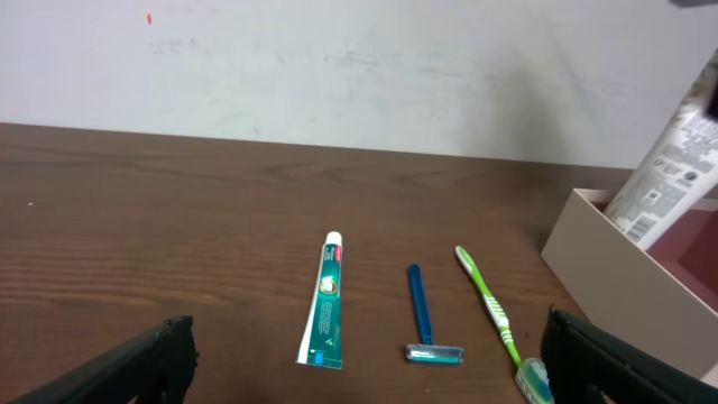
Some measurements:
Q: gripper to the tube near <674, 177>: go left or go right? Format: JSON
A: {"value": "right"}
Q: How far apart are the jaw tips and the green toothbrush near <532, 379>? [inches] Format: JSON
A: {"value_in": 9.1}
Q: With 20 inches more along my pointing direction, would I still be short of the tube near <674, 177>? Format: JSON
A: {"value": false}
